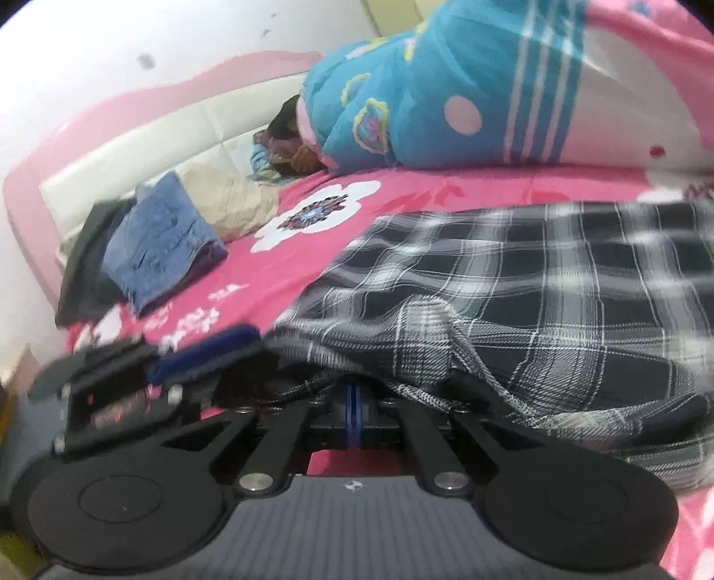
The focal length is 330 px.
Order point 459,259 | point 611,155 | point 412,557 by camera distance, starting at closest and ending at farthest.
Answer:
point 412,557 < point 459,259 < point 611,155

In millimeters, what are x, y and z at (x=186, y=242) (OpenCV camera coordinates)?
(-259, -101, 462)

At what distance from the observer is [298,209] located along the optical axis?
0.62m

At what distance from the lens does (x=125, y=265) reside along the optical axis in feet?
1.56

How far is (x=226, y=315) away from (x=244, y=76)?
1.23m

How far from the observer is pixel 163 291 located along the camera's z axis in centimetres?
43.2

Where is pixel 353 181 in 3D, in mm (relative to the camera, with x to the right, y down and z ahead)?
(-3, -242, 609)

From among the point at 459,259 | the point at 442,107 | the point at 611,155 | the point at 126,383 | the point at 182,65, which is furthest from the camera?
the point at 182,65

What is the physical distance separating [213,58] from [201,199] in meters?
0.89

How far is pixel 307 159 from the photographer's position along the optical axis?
0.85 meters

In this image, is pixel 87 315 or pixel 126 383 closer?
pixel 126 383

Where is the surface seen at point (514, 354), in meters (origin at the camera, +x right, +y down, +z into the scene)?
(0.070, 0.021, 0.134)

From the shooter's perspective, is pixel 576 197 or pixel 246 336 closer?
pixel 246 336

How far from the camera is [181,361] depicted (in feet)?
0.44

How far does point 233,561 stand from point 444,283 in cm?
20.2

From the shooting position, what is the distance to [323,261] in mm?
349

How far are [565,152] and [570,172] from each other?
1.00 inches

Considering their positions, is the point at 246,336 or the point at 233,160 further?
the point at 233,160

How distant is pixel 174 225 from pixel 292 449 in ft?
1.73

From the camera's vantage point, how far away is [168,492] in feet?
0.15

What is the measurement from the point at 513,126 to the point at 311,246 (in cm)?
30.0

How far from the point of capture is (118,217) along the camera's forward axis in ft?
1.87

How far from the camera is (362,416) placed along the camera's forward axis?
0.10 metres
